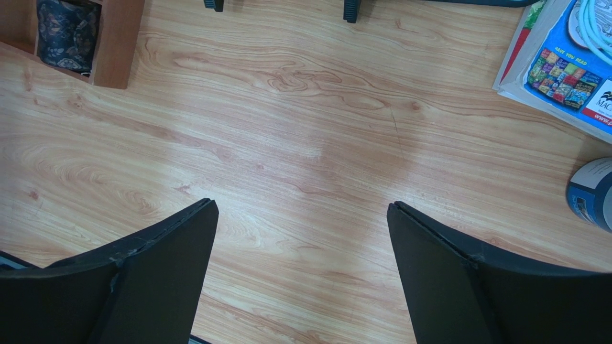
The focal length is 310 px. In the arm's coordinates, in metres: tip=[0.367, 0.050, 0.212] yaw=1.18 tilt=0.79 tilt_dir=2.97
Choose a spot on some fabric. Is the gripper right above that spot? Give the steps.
Fabric: pixel (69, 20)
Spot straight below the gripper: (343, 166)
Gap right in the image ≈ -0.281 m
Gap up in the image ≈ 0.157 m
Image right, in the arm's axes = (cos(yaw), sin(yaw)) = (cos(1.18), sin(1.18)) = (0.381, 0.925)
Image up, in the arm's axes = (-sin(yaw), cos(yaw)) = (-0.925, 0.381)
Move = gap right × image right + gap up × image up = -0.281 × (0.381, 0.925) + 0.157 × (-0.925, 0.381) = (-0.252, -0.200) m
Target = tip + move = (0.367, 0.050) + (-0.252, -0.200) = (0.115, -0.150) m
Length of the move = √((-0.252)² + (-0.200)²) = 0.322 m
Lined up (within 0.02 m)? 0.322 ≥ 0.02, so no
